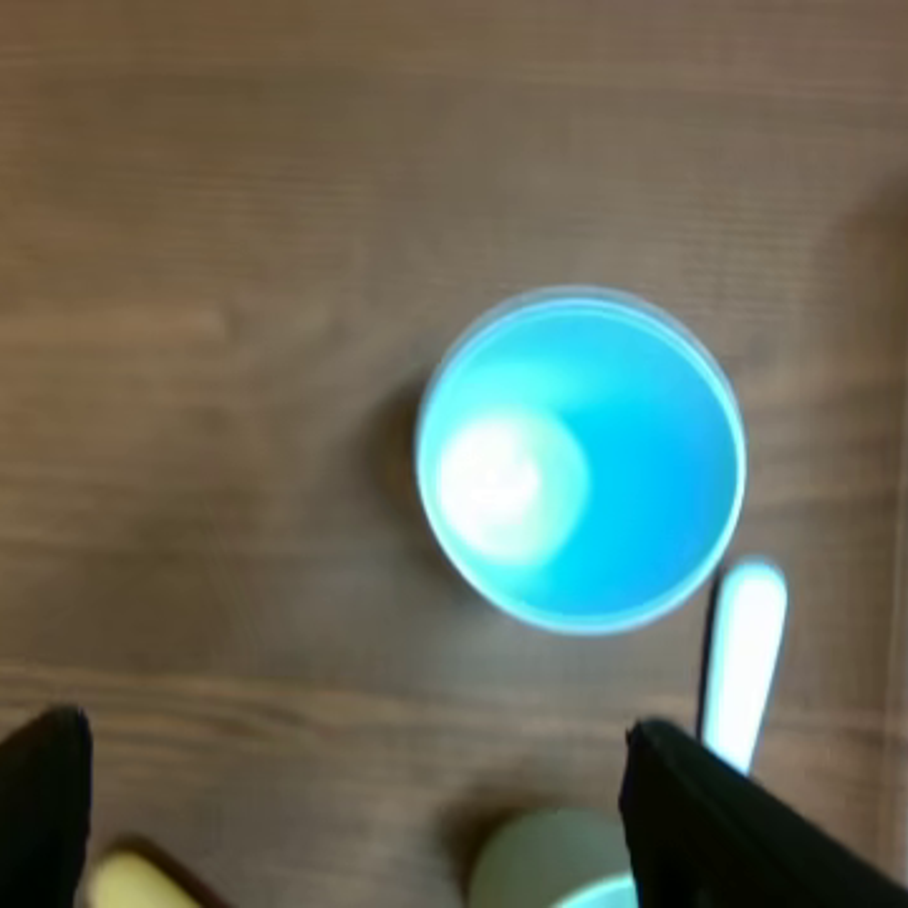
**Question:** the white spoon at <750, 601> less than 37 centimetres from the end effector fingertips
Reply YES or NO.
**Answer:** YES.

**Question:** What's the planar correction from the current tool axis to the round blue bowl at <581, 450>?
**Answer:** Right 7.0 centimetres; down 4.2 centimetres.

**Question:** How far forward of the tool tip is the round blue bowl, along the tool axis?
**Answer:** 16.7 centimetres.

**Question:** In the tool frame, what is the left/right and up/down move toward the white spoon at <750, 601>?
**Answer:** Right 12.5 centimetres; down 8.6 centimetres.

